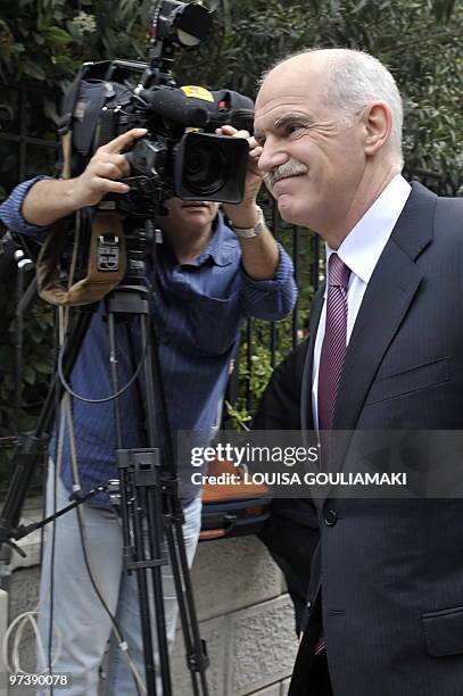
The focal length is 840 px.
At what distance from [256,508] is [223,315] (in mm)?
890

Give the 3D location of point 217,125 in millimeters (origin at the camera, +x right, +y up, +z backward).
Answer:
(-33, 534, -2020)

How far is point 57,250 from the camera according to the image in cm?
205

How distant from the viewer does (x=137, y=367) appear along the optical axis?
2.02 metres

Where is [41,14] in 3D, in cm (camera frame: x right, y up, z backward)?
(-57, 101, -254)

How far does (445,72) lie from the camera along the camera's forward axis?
3836 mm

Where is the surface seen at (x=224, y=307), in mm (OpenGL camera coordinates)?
(-18, 108, -2258)

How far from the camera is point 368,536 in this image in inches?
58.4

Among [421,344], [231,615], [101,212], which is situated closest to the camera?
[421,344]

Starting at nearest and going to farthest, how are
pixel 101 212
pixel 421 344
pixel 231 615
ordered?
pixel 421 344 < pixel 101 212 < pixel 231 615

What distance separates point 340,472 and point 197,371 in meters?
0.80

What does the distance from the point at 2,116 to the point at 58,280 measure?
34.9 inches

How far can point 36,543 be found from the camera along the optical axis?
2557 millimetres

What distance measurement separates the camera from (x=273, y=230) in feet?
11.0

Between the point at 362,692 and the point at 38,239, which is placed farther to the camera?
the point at 38,239

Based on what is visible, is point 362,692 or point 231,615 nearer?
point 362,692

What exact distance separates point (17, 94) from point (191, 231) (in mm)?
880

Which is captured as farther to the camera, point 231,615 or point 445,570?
point 231,615

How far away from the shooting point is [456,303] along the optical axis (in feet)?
4.71

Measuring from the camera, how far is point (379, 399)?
147cm

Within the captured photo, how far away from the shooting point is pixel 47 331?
2.85 m

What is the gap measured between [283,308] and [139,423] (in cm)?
53

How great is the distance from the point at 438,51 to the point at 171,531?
2.64 metres
